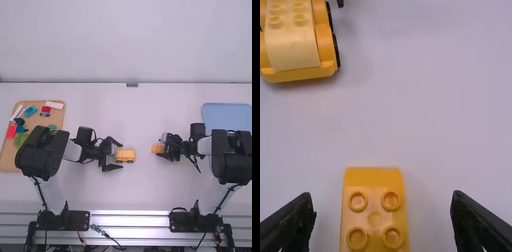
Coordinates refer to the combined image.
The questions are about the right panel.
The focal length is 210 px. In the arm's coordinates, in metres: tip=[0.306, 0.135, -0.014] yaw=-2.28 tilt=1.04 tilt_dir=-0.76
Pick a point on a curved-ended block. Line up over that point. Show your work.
Curved-ended block: pixel (374, 210)
Spot straight below the gripper: (381, 205)
Gap right in the image ≈ -0.004 m
Gap up in the image ≈ -0.002 m
Image right, in the arm's axes = (cos(yaw), sin(yaw)) = (cos(-2.28), sin(-2.28)) = (-0.651, -0.759)
Image up, in the arm's axes = (-sin(yaw), cos(yaw)) = (0.759, -0.651)
Move = gap right × image right + gap up × image up = -0.004 × (-0.651, -0.759) + (-0.002) × (0.759, -0.651) = (0.001, 0.004) m
Goal = tip + move = (0.306, 0.135) + (0.001, 0.004) = (0.307, 0.139) m
Distance to move = √(0.001² + 0.004²) = 0.004 m
Lined up before the move (within 0.02 m)? 0.004 < 0.02, so yes
